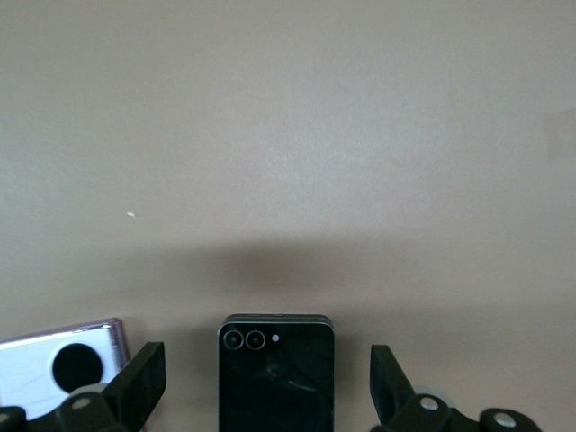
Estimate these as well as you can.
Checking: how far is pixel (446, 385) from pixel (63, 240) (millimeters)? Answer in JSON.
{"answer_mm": 266}
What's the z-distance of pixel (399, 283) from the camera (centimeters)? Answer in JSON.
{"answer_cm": 22.4}
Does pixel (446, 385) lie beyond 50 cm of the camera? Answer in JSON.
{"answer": false}
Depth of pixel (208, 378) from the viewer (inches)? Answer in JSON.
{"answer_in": 9.0}
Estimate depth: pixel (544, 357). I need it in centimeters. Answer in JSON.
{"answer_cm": 22.5}
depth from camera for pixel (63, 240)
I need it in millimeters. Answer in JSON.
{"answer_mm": 223}
